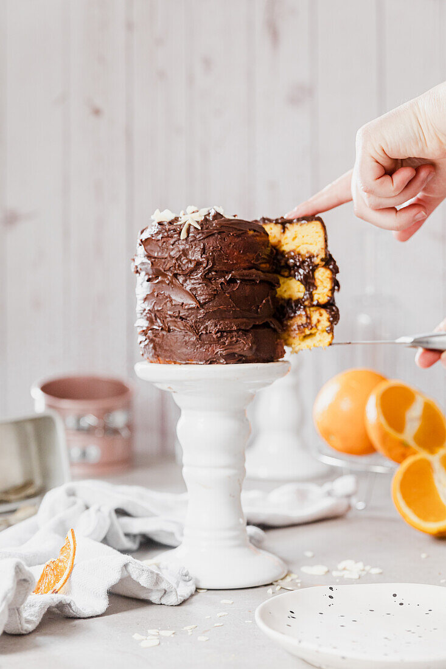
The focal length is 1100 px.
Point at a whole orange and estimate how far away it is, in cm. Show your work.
Position in the image: (345, 410)
Opposite edges: (340, 450), (351, 369)
Size in pixels = √((351 - 340)² + (450 - 369)²) = 82 px
Physical size ≈ 8.7 cm
Distance = focal length · physical size / size in pixels = 1100 · 8.7 / 82 = 116.7 cm
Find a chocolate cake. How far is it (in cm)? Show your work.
Position in the image: (230, 289)
Opposite edges: (137, 283), (332, 295)
Size in pixels = √((332 - 137)² + (295 - 283)²) = 195 px
Physical size ≈ 15.1 cm
Distance = focal length · physical size / size in pixels = 1100 · 15.1 / 195 = 85.2 cm
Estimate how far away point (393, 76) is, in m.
1.35
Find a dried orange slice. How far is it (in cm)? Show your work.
Position in the image: (58, 568)
Opposite edges: (42, 594), (73, 530)
Size in pixels = √((73 - 42)² + (594 - 530)²) = 71 px
Physical size ≈ 5.1 cm
Distance = focal length · physical size / size in pixels = 1100 · 5.1 / 71 = 79.0 cm
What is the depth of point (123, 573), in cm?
81.9
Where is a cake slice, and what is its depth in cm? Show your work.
Position in the image: (304, 281)
Opposite edges: (294, 219), (312, 346)
Size in pixels = √((312 - 294)² + (346 - 219)²) = 128 px
Physical size ≈ 10.2 cm
Distance = focal length · physical size / size in pixels = 1100 · 10.2 / 128 = 87.7 cm
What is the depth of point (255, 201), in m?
1.43
